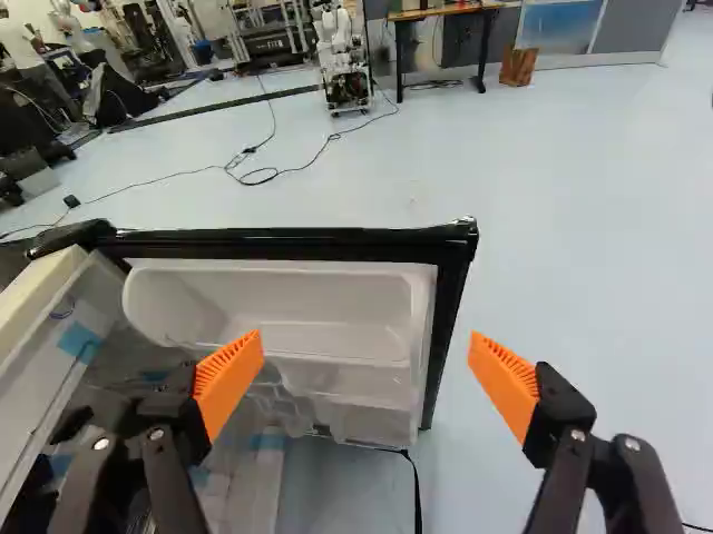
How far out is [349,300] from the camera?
347mm

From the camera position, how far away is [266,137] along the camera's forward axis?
2.71 metres

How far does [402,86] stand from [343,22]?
41.06 inches

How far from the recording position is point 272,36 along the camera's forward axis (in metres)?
4.67

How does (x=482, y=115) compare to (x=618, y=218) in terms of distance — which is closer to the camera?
(x=618, y=218)

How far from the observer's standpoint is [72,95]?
12.097 feet

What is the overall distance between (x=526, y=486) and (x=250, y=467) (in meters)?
0.79

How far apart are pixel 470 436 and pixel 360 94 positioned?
315.2 cm

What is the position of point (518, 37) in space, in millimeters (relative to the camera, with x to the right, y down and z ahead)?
(1701, -2724, 2911)

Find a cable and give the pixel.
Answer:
(257,171)

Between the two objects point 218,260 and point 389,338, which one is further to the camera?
point 389,338

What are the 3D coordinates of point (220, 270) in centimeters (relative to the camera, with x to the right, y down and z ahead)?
(-18.1, -0.9, 32.6)

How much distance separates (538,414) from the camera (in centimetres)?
11.2

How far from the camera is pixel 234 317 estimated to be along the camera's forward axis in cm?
42.7

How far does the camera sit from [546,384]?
0.407ft

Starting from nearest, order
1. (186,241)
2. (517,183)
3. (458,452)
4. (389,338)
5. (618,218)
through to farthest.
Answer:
(186,241), (389,338), (458,452), (618,218), (517,183)

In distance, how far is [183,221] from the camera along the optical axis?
1829mm

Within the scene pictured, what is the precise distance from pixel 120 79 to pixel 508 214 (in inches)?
216.39
